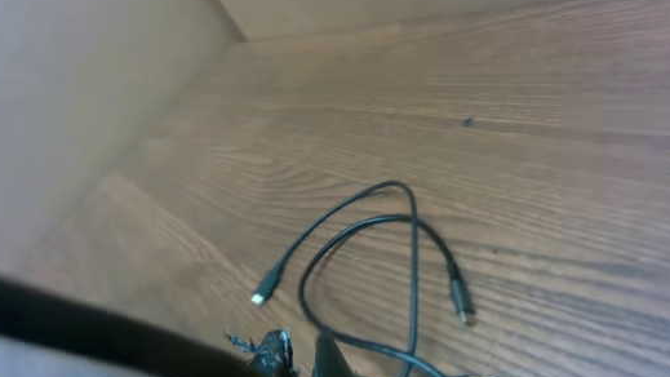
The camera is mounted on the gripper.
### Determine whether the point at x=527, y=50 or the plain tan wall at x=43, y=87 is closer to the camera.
point at x=527, y=50

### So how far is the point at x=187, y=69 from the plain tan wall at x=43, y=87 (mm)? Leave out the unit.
271

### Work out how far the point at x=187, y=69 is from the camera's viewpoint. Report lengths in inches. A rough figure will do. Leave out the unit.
34

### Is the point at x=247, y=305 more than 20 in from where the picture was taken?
no

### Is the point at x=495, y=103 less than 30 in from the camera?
yes

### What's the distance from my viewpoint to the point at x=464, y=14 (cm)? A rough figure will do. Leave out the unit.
49

